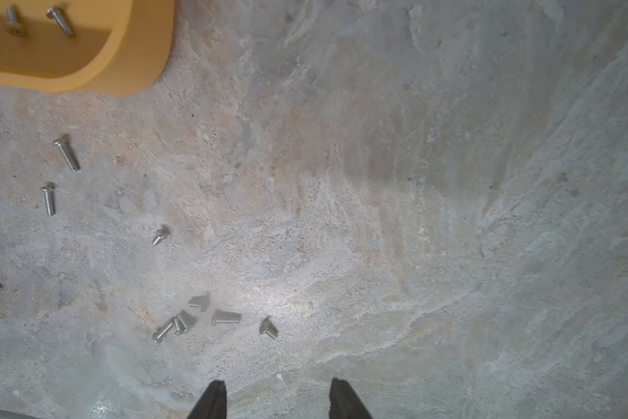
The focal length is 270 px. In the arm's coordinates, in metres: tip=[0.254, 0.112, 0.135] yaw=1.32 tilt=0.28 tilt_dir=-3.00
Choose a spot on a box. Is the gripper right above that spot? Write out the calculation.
Box: pixel (150, 38)
Where the gripper would land: (296, 272)
Error right in the image: about -0.083 m
Error up in the image: about 0.141 m
Image right, in the arm's axes = (cos(yaw), sin(yaw)) = (cos(1.32), sin(1.32)) = (0.248, 0.969)
Image up, in the arm's axes = (-sin(yaw), cos(yaw)) = (-0.969, 0.248)
Move = error right * image right + error up * image up = -0.083 * (0.248, 0.969) + 0.141 * (-0.969, 0.248) = (-0.157, -0.045) m
Target = tip + move = (0.254, 0.112) + (-0.157, -0.045) = (0.097, 0.067) m
Distance to move = sqrt((-0.157)^2 + (-0.045)^2) = 0.163 m
Lined up (within 0.02 m)? 0.163 >= 0.02, so no
